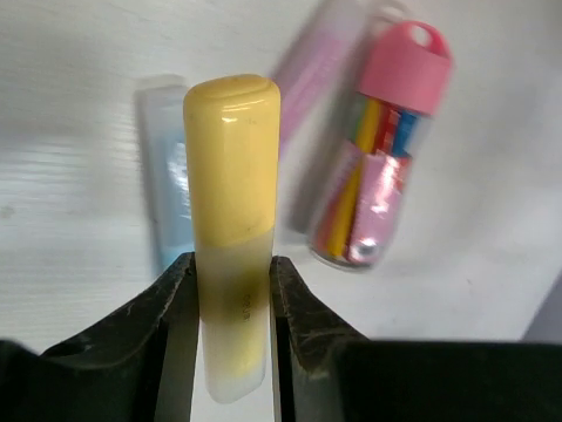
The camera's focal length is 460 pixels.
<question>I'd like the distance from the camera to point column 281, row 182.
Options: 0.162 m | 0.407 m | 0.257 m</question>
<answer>0.257 m</answer>
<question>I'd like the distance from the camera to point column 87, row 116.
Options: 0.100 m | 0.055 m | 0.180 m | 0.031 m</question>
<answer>0.180 m</answer>
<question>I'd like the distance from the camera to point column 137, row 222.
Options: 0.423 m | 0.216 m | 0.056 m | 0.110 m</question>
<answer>0.216 m</answer>
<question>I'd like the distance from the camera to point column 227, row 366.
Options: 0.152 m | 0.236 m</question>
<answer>0.152 m</answer>
